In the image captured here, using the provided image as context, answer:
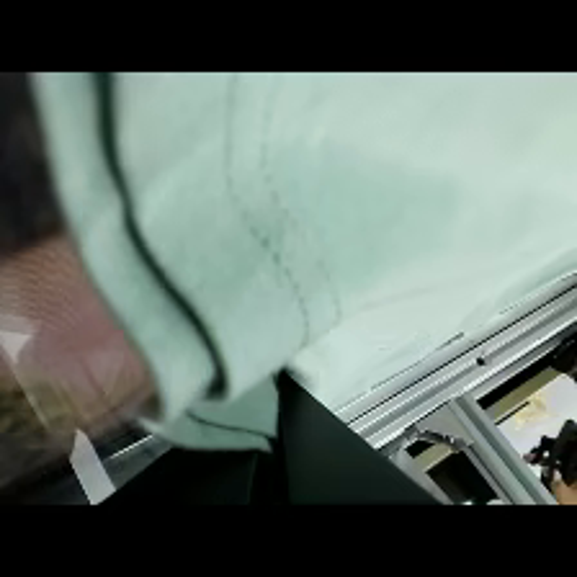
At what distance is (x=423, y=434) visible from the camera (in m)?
0.418

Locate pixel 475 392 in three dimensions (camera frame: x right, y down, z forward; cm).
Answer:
(14.5, 6.7, 43.4)

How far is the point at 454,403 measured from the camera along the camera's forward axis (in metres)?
0.420

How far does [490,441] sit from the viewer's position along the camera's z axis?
400mm

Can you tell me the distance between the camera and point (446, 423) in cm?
41.6

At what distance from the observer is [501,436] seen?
0.402 metres

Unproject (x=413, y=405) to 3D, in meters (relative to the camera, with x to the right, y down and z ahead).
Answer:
(0.097, 0.072, 0.414)

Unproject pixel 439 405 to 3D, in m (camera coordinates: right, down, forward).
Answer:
(0.115, 0.073, 0.419)

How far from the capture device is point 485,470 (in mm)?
399

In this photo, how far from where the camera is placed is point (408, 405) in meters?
0.411

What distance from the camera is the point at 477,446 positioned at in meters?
0.401

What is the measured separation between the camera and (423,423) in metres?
0.419
